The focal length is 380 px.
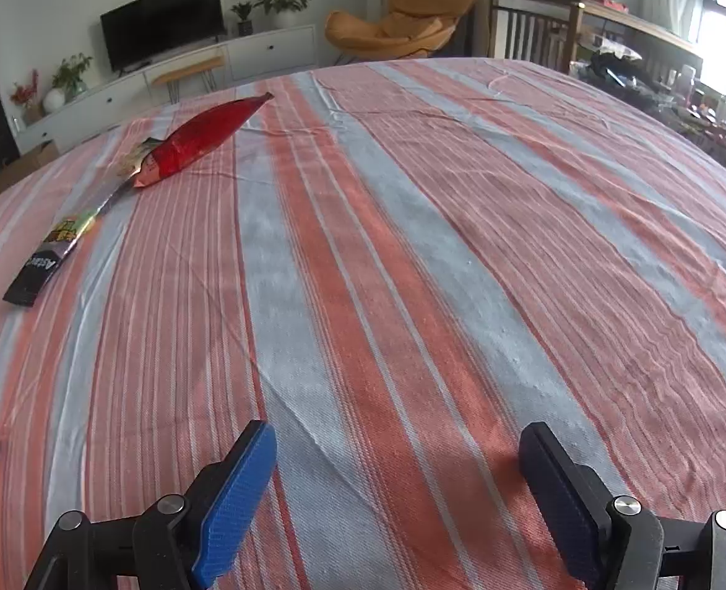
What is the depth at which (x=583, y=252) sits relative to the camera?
0.177 meters

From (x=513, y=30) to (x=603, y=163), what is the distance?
209.4 cm

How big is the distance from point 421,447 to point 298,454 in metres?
0.040

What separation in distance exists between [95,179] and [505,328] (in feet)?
1.293

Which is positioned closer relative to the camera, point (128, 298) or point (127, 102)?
point (128, 298)

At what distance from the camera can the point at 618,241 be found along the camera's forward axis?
0.599 feet

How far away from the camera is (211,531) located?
6.3cm

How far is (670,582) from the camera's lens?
2.56 inches

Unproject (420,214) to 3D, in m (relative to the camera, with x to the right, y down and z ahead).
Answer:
(0.031, -0.044, 0.204)

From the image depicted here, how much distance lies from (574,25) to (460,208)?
1.847 metres

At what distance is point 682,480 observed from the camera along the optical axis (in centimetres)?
8.9

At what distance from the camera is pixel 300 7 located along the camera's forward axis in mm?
2073

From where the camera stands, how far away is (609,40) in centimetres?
123.1

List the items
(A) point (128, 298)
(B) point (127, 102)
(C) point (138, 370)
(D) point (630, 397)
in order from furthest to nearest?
(B) point (127, 102)
(A) point (128, 298)
(C) point (138, 370)
(D) point (630, 397)

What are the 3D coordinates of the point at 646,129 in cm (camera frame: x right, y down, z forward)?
(33.3, -21.0, 33.5)

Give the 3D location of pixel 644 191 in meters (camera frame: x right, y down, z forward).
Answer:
(0.210, -0.084, 0.225)

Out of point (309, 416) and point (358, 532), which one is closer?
point (358, 532)

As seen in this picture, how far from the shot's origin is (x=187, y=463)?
11.4 cm

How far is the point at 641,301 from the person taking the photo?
151 millimetres

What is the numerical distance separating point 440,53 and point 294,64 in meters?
0.992

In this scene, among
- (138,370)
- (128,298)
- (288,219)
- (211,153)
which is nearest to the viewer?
(138,370)

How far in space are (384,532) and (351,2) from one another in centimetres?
297.8

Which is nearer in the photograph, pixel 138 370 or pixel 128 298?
pixel 138 370
